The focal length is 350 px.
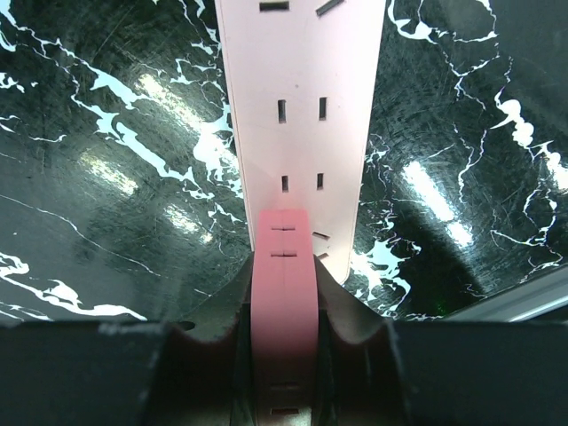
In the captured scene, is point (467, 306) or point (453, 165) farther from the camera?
point (467, 306)

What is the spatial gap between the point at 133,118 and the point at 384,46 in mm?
97

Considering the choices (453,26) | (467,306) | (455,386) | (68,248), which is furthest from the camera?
(467,306)

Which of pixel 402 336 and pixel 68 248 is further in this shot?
pixel 68 248

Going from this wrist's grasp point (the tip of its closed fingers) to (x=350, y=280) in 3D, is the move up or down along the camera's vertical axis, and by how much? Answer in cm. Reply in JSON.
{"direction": "down", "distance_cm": 2.0}

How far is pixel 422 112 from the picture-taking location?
14.1cm

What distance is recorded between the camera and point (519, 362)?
0.104 feet

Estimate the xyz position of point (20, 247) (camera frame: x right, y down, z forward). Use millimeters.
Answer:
(-135, 15, 173)

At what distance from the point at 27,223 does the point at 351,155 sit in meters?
0.155

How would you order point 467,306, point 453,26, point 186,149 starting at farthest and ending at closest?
point 467,306 → point 186,149 → point 453,26

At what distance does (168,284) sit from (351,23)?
0.551 feet

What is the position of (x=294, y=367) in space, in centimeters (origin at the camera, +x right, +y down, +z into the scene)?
(0.2, 3.9, 9.0)

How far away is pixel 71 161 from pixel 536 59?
18.8 cm

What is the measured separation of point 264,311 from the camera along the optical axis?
89 millimetres

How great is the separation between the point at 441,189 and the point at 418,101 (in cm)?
5.1

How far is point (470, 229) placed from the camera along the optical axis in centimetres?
19.1

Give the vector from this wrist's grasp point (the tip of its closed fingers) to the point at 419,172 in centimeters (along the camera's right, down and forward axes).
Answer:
(6.3, -4.0, 1.2)

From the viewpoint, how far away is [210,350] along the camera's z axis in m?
0.061

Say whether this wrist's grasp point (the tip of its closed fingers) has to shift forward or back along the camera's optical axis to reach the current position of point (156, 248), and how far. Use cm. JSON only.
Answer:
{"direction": "forward", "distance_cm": 3.2}

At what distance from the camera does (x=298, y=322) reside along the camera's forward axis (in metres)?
0.088

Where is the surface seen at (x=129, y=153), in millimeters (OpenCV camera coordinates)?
(-66, -26, 143)

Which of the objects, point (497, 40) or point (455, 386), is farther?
point (497, 40)

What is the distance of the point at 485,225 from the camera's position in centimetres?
19.0

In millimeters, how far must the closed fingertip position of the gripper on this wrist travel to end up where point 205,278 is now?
71

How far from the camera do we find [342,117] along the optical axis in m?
0.107

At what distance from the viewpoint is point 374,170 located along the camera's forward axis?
15.9 cm

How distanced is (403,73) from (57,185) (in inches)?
5.95
